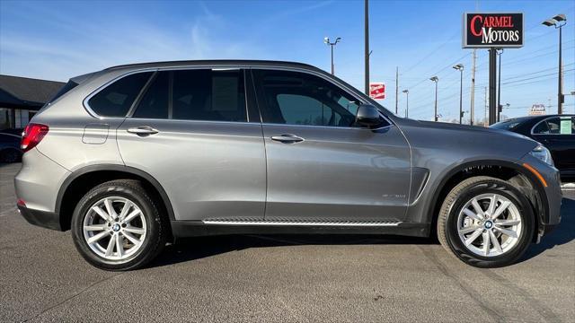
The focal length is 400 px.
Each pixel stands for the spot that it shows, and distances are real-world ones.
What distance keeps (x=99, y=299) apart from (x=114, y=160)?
117 cm

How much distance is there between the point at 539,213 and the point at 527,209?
0.54 ft

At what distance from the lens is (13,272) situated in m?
3.65

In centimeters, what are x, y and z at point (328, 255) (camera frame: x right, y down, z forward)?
(41, 95, 409)

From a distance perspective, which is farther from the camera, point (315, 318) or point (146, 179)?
point (146, 179)

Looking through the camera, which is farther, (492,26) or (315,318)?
(492,26)

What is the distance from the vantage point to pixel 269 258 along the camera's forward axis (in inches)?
158

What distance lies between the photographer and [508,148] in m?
3.73

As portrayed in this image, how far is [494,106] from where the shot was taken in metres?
14.5

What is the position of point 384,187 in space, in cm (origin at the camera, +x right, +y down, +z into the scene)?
(86, 23, 362)

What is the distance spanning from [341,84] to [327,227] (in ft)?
4.40

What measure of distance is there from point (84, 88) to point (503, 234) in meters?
4.16

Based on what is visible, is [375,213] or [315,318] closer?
[315,318]

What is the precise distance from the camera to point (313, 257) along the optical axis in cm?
405

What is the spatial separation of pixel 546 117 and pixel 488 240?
573cm

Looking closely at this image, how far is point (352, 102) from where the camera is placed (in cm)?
378

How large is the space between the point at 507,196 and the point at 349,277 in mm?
1624

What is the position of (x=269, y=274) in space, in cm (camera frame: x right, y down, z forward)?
(-16, 101, 362)

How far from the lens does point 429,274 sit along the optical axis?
3.61 meters

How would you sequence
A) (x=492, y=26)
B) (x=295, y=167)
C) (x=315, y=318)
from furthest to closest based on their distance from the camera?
(x=492, y=26) > (x=295, y=167) > (x=315, y=318)

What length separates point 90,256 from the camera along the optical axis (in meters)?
3.66

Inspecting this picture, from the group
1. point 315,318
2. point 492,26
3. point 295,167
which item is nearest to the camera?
point 315,318

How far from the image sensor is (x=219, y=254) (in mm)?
4172
